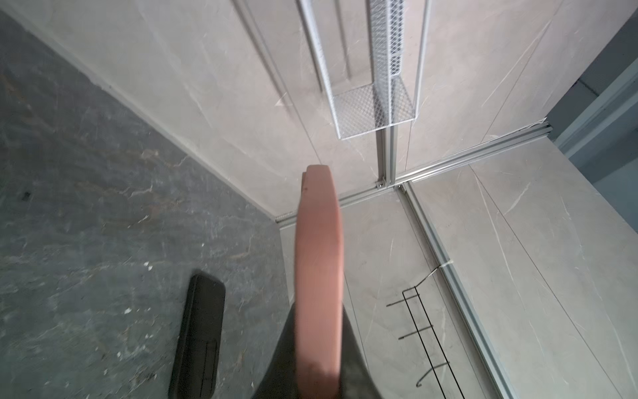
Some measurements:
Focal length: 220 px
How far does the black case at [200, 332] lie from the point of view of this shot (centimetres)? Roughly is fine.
33 cm
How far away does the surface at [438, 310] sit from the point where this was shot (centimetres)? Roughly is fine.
61 cm
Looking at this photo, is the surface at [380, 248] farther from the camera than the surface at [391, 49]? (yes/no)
Yes
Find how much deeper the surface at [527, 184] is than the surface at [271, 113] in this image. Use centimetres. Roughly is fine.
23 cm
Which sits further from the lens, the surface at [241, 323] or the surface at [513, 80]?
The surface at [513, 80]
